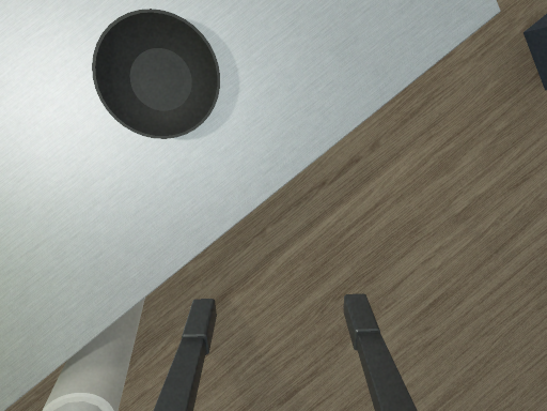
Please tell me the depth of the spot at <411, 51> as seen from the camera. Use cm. 44.2 centimetres
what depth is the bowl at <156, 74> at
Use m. 0.379 metres
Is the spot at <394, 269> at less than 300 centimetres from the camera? Yes
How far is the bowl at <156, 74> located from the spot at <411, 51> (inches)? 12.3 inches
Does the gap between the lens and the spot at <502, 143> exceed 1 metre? Yes
